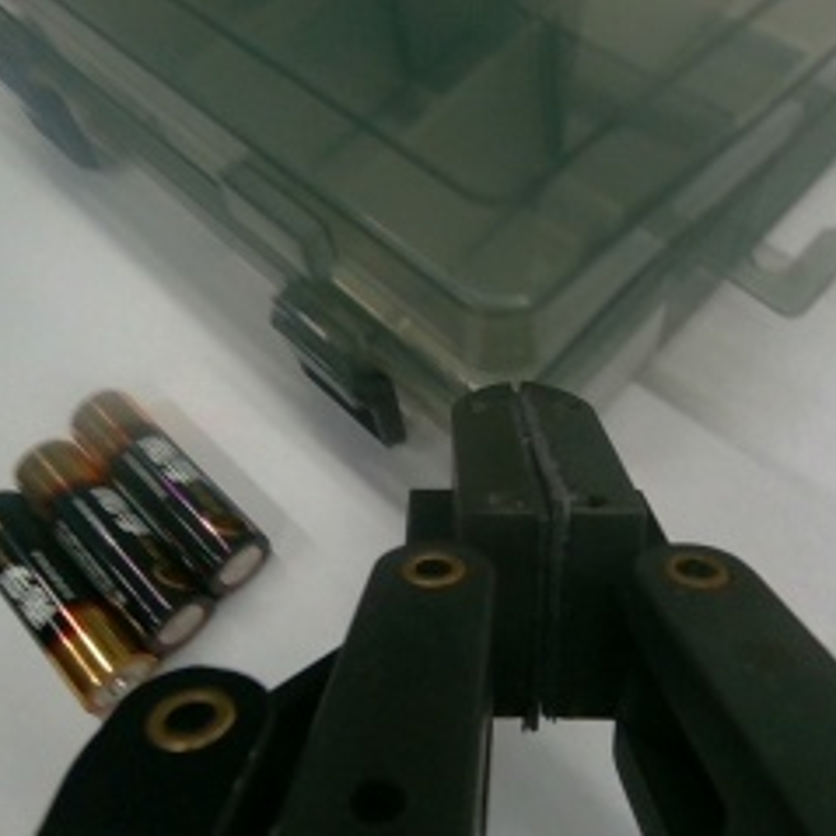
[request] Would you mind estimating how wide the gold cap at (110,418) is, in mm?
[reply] 13 millimeters.
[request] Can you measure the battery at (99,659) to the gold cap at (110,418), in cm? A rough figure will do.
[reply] 5 centimeters.
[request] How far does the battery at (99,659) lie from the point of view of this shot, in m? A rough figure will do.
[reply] 0.13 meters.
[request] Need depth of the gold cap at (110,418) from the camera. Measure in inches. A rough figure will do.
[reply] 6 inches.
